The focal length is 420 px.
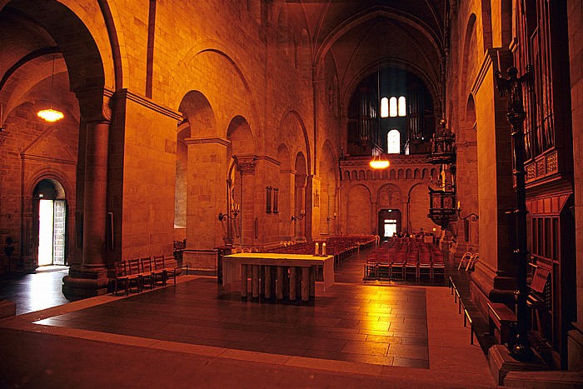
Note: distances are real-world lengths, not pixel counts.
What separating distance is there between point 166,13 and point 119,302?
262 inches

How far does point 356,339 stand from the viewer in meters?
5.15

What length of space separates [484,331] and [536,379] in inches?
87.7

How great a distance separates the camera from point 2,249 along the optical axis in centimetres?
1202

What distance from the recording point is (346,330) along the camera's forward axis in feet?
18.3

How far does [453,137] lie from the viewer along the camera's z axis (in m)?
14.4

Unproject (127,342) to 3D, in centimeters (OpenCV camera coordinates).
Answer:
(-191, 173, 490)

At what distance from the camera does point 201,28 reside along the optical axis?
11672 millimetres

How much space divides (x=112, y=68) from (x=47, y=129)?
21.5 feet

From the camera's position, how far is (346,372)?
4012mm

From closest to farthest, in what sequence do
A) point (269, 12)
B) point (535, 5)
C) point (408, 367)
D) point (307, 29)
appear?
point (408, 367)
point (535, 5)
point (269, 12)
point (307, 29)

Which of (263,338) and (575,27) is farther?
(263,338)

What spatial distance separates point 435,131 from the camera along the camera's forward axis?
101 ft

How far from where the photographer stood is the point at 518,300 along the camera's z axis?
3980 mm

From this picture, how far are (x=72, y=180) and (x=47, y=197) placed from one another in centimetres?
94

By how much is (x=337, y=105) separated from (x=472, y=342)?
2702 cm

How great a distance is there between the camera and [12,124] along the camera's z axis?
40.9ft

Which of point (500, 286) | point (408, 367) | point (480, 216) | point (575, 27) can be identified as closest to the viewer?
point (575, 27)

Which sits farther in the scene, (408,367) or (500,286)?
(500,286)

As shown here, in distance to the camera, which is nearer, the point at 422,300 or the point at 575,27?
the point at 575,27

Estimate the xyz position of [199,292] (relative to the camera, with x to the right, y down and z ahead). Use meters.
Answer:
(-1.81, 1.93, 8.23)

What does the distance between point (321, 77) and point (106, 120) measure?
59.4 ft

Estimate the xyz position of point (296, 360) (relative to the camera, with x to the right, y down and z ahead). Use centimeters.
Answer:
(6, 172, 435)
